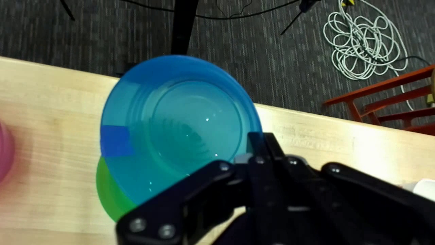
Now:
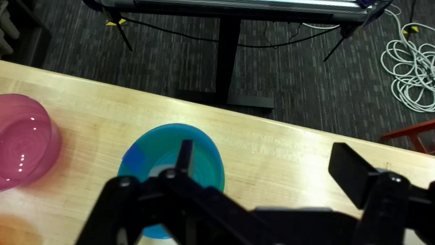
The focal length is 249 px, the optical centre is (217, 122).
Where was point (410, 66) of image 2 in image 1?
[346, 37]
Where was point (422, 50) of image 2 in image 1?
[356, 22]
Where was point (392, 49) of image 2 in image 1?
[332, 20]
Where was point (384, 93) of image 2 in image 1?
[325, 63]
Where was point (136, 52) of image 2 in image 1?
[74, 19]
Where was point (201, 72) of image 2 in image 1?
[150, 43]
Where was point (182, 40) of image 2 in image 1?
[127, 6]
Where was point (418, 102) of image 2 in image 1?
[353, 70]
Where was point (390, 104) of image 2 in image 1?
[330, 73]
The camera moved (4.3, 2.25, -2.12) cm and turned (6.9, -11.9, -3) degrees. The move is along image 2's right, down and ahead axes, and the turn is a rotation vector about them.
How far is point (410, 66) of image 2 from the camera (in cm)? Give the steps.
Same point in image 1: (346, 37)
Lens distortion: small
With the camera's turn undone = (346, 37) rotated by (-6.9, 11.9, 3) degrees = (419, 69)
Disparity in x = 419 − 410 = 9 px, too small to triangulate
Estimated depth ≈ 149.6 cm
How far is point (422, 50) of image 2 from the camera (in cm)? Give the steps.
Same point in image 1: (356, 22)
Lens distortion: small
With the camera's turn undone = (356, 22) rotated by (-6.9, 11.9, 3) degrees = (431, 52)
Disparity in x = 431 − 422 = 9 px, too small to triangulate
Estimated depth ≈ 153.9 cm
